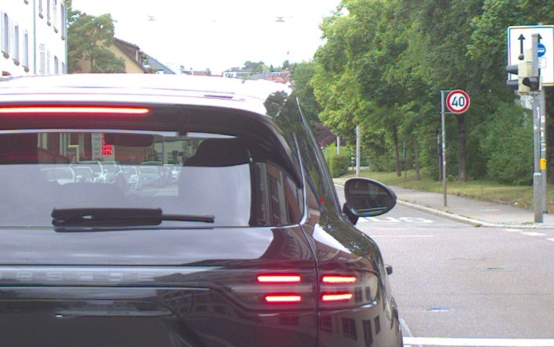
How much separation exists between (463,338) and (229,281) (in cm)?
926

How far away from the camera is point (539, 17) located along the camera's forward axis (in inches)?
1707

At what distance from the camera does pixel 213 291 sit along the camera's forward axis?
17.5 feet

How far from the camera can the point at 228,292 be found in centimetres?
536

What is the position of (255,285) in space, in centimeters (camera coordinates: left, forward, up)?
(6, 534, -30)

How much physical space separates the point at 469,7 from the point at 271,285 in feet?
166

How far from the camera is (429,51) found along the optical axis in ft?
203

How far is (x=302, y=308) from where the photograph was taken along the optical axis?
5.49m

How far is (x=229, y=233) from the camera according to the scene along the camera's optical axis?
5380 millimetres

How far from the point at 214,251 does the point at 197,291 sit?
0.12 metres

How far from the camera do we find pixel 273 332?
5381mm

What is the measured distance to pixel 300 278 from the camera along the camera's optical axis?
212 inches

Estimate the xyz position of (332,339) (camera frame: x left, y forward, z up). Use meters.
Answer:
(-0.15, 5.34, -0.44)

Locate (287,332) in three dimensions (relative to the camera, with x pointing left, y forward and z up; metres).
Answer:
(-0.03, 5.37, -0.43)

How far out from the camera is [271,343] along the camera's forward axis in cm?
540

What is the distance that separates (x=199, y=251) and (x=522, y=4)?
1525 inches
